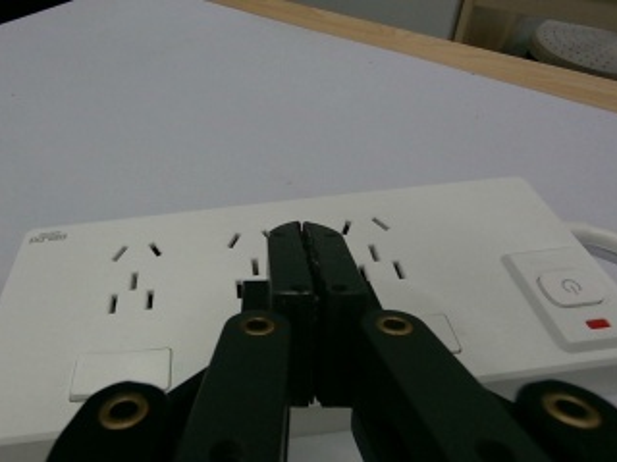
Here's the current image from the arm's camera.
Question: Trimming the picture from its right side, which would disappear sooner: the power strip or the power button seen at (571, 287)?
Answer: the power button

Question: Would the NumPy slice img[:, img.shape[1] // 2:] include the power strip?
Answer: no

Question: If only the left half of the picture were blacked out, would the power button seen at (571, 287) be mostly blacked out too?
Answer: no

